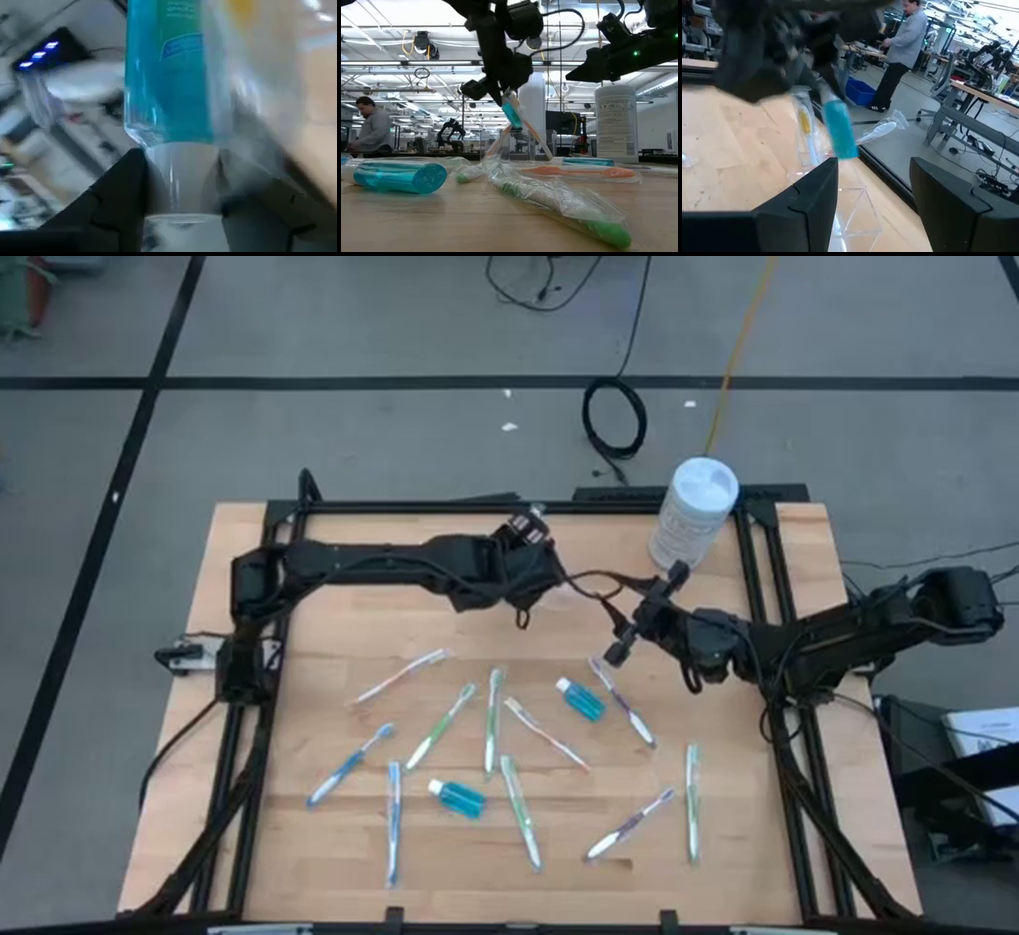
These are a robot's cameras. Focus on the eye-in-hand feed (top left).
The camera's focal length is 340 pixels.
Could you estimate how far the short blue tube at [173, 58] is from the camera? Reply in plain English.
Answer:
The short blue tube at [173, 58] sits about 9.8 centimeters away.
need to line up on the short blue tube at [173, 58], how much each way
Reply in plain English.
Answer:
Shift it 0.3 centimeters to the left and 3.4 centimeters up.
